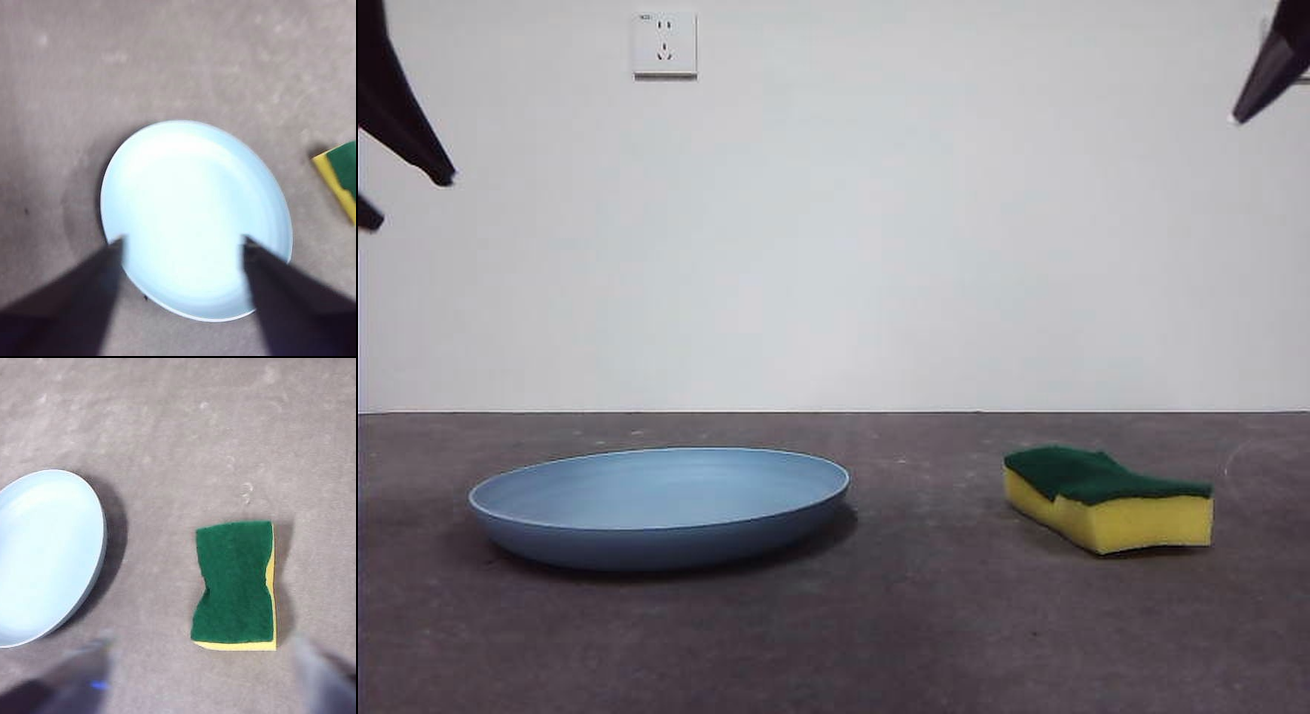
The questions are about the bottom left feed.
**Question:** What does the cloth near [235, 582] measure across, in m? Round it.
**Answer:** 0.06 m

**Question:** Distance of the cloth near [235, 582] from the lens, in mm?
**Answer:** 309 mm

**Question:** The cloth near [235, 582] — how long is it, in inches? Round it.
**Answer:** 4 in

